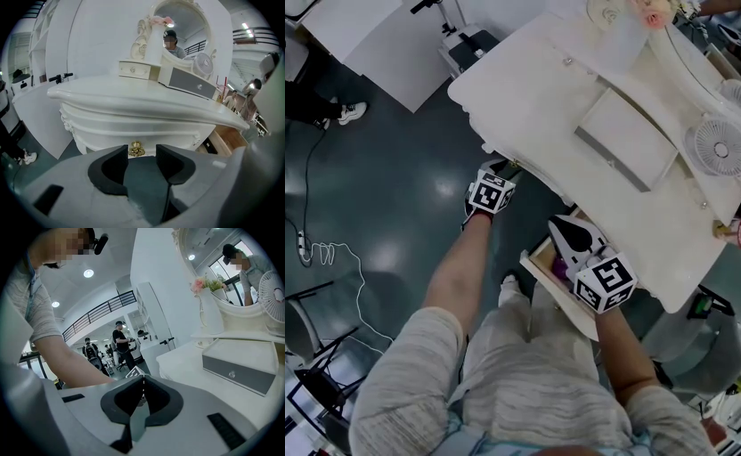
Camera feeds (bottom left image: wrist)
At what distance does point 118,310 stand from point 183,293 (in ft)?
11.671

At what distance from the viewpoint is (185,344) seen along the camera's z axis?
562mm

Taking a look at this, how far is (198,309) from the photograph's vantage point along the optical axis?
1.317 feet

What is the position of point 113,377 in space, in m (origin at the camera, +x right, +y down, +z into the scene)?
(-1.090, 1.281, 2.110)

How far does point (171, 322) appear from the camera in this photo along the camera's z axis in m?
0.966

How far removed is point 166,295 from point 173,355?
74.9 centimetres

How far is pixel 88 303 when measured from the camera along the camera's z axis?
3185 millimetres

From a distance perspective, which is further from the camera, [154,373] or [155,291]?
[154,373]

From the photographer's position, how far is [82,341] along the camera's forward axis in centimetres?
369.9

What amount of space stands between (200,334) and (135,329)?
13.374 ft

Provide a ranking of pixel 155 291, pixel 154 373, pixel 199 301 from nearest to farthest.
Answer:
pixel 199 301, pixel 155 291, pixel 154 373

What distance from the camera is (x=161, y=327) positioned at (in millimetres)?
1109

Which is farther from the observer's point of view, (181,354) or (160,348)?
(160,348)

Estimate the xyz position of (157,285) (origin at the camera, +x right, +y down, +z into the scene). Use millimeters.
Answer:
(204, -850, 828)

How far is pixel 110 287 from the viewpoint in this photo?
3.233m

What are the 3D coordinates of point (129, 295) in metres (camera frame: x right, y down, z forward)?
(-0.834, -2.647, 3.367)

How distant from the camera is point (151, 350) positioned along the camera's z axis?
1145mm

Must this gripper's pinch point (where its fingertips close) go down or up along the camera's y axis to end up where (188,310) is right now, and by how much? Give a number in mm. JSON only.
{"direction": "up", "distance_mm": 334}

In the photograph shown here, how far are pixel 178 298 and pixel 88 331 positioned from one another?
4543 millimetres

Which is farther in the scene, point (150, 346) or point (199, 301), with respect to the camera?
point (150, 346)

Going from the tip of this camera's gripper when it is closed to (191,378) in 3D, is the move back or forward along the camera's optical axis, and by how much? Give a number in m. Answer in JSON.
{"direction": "forward", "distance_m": 0.100}

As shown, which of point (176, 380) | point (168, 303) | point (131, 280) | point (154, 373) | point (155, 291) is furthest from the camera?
point (131, 280)

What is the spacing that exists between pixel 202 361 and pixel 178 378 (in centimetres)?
12.0

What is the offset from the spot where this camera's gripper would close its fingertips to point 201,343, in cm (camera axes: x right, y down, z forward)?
(37.2, -3.7, 24.6)

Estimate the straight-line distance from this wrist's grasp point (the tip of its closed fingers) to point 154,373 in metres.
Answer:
1.248

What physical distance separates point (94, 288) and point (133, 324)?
353.8 cm

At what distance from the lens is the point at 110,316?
10.837ft
